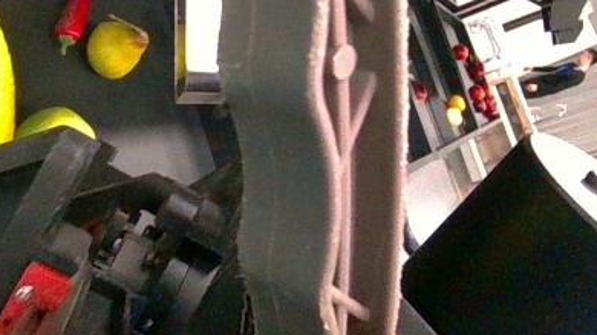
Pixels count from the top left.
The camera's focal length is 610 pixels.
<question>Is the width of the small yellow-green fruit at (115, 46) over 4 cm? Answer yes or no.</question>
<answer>Yes.</answer>
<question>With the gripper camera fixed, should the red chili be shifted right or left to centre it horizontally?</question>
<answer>Right.</answer>
